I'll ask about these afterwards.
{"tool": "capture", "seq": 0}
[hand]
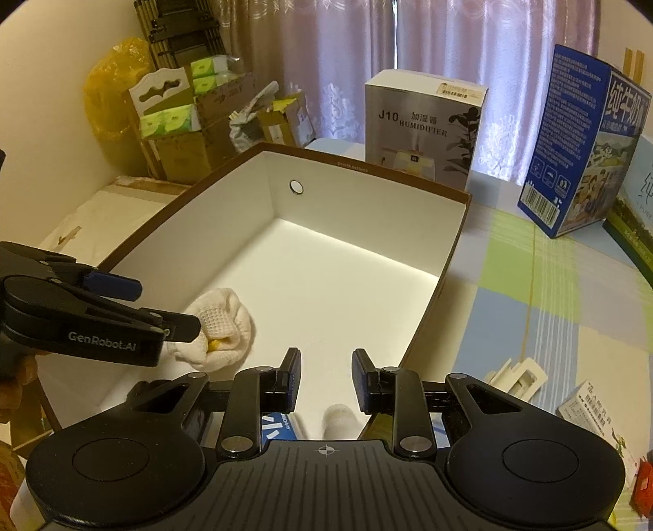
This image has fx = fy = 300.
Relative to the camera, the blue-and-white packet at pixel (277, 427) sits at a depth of 8.2 inches.
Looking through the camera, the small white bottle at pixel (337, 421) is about 9.3 inches away.
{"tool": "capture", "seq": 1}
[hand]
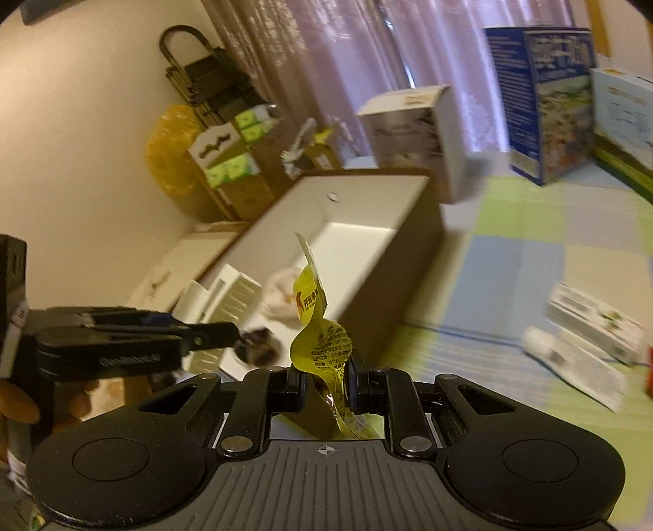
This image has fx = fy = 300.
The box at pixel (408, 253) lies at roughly 13.3 inches from the camera.
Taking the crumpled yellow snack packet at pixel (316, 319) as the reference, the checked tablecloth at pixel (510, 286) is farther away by 8.6 inches.
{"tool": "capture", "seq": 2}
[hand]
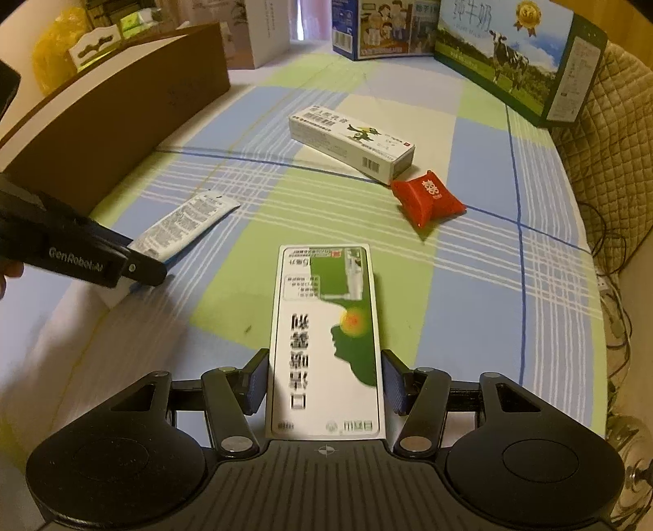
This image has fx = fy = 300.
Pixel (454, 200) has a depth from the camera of 9.3 inches.
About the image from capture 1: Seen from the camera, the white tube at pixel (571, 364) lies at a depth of 8.9 inches.
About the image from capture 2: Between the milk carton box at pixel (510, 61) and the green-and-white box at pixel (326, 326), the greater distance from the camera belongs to the milk carton box.
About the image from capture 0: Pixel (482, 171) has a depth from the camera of 49.0 inches.
